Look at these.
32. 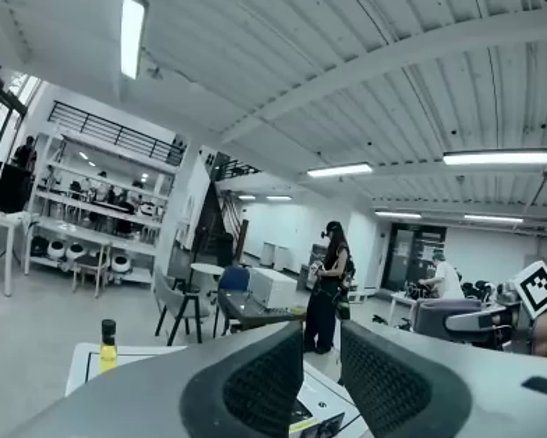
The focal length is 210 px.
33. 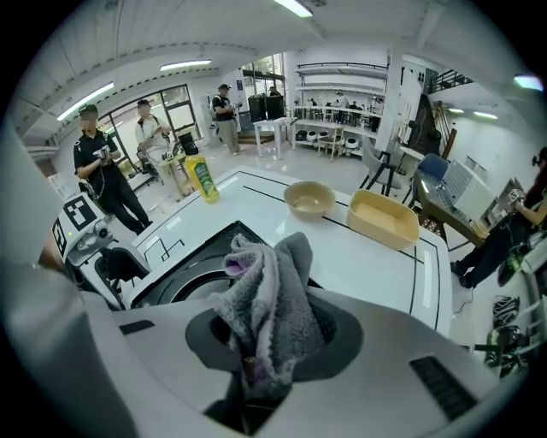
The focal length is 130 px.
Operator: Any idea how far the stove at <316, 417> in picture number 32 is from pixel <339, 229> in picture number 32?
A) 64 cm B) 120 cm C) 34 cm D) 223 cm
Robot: D) 223 cm
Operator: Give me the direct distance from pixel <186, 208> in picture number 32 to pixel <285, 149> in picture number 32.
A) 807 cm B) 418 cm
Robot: B) 418 cm
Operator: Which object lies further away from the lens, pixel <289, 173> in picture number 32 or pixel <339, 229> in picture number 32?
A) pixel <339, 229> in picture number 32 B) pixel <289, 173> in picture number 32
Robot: B) pixel <289, 173> in picture number 32
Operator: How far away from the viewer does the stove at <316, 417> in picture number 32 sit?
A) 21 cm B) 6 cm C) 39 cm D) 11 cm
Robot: C) 39 cm
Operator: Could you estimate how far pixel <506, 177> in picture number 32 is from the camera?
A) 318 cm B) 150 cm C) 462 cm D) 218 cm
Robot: D) 218 cm
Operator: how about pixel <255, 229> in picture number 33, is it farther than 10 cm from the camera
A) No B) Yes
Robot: B) Yes
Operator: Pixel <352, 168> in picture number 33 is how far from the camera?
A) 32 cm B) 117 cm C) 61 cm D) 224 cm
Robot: D) 224 cm
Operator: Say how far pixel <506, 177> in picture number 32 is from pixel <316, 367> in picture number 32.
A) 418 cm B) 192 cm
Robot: A) 418 cm
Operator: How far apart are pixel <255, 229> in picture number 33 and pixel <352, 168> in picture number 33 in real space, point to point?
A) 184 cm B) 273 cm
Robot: B) 273 cm
